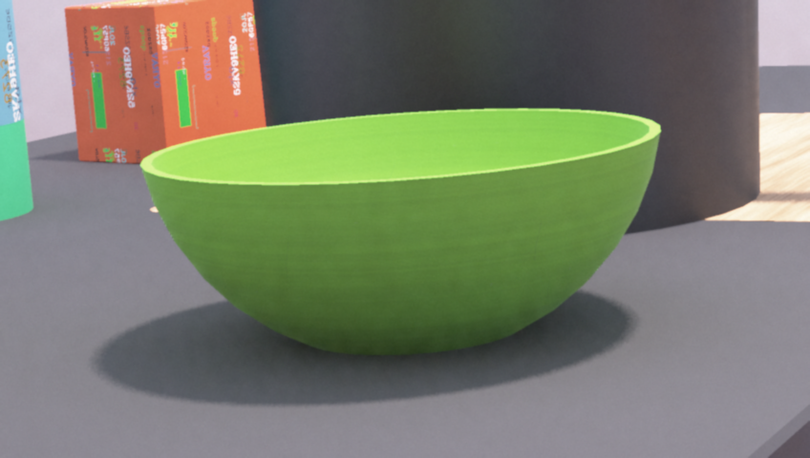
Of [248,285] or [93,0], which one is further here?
[93,0]

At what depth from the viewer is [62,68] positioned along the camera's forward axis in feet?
11.683

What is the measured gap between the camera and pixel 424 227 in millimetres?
500

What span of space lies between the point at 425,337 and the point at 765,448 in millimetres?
123

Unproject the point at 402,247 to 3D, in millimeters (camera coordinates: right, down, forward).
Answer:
(-1, 5, 503)

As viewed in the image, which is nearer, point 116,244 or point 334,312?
point 334,312

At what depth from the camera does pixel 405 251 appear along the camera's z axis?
504 mm

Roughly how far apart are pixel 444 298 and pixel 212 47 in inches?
19.77

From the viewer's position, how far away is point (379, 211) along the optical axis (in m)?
0.498

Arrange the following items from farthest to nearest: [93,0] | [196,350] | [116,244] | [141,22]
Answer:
[93,0], [141,22], [116,244], [196,350]

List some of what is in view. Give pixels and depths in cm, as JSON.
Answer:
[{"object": "bowl", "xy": [408, 231], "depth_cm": 50.0}]

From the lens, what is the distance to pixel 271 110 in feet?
2.471

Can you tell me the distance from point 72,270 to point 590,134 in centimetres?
20.9

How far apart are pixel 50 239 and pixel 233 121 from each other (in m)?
0.244

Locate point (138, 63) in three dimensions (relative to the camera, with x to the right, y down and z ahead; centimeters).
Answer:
(-13.2, -8.2, 97.6)

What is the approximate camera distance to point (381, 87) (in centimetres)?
69.9

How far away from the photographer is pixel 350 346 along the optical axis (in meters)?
0.542

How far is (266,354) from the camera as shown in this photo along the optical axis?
0.557 metres
